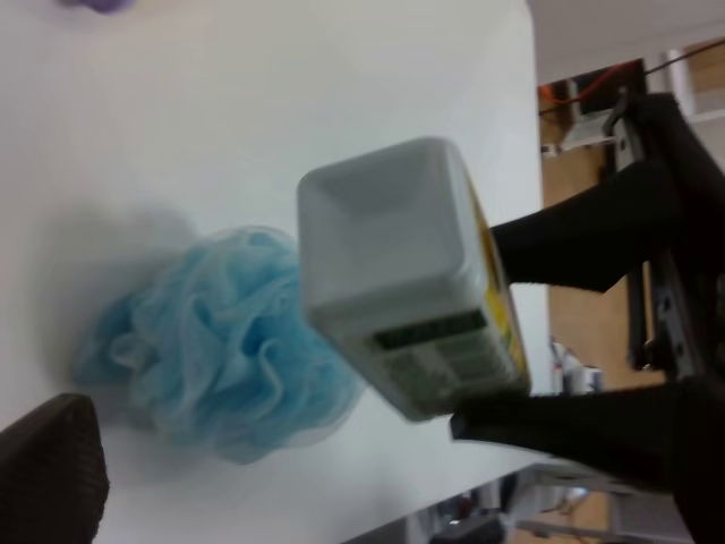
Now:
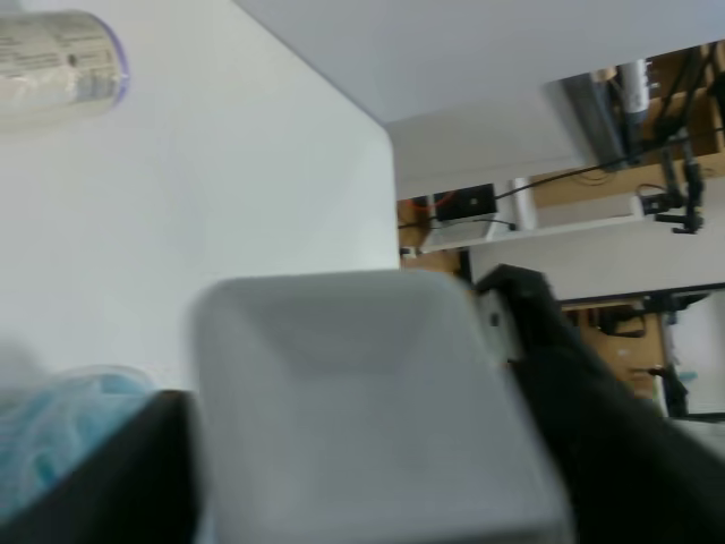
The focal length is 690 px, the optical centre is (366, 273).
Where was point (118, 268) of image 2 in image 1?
[257, 140]
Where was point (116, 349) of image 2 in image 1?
[261, 218]
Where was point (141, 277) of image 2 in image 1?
[279, 150]
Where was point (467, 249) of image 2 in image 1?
[613, 143]
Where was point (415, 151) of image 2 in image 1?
[555, 26]
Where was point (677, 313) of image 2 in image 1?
out of view
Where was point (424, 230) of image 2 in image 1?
[565, 125]
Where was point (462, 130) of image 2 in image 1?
out of view
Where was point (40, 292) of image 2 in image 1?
[188, 161]
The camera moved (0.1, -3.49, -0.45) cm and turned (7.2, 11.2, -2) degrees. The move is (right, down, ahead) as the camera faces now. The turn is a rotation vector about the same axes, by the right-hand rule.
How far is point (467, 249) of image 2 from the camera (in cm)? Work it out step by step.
In image 1: (613, 143)
Lens distortion: small
Corrected for the turn = (613, 143) rotated by (-7.2, -11.2, 2) degrees = (469, 241)
Disparity in y = 241 - 249 = -8 px, too small to triangulate
Depth ≈ 430.7 cm
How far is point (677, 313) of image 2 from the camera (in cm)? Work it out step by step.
In image 1: out of view, so can't triangulate
Depth ≈ 424.6 cm
